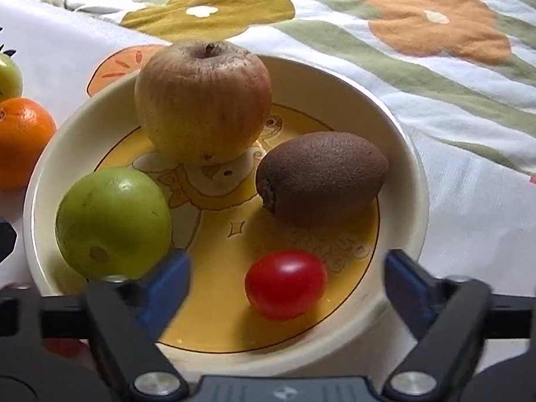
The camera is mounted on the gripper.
Q: The large yellowish apple at pixel (202, 107) stays put; if you carried the red cherry tomato at pixel (286, 284) there, would you move it right or left across the image?
A: Left
Q: Would a person carrying the large yellowish apple at pixel (202, 107) over to the kiwi have to move it toward the right or the left side of the photo?
A: Right
Q: Considering only width, is the red cherry tomato at pixel (286, 284) narrow enough to pass between fingers opened to 1 centimetre?
A: No
Q: Express, in the camera's frame, the shift needed to bring the green apple at pixel (112, 221) to the location of the large yellowish apple at pixel (202, 107): left/right, up/down, forward/back. (Unit: centimeters)
A: Right: 3.1 centimetres / up: 4.9 centimetres / forward: 3.7 centimetres
Q: To be placed on the red cherry tomato at pixel (286, 284), does the kiwi have to go down or up in the frame?
A: Down
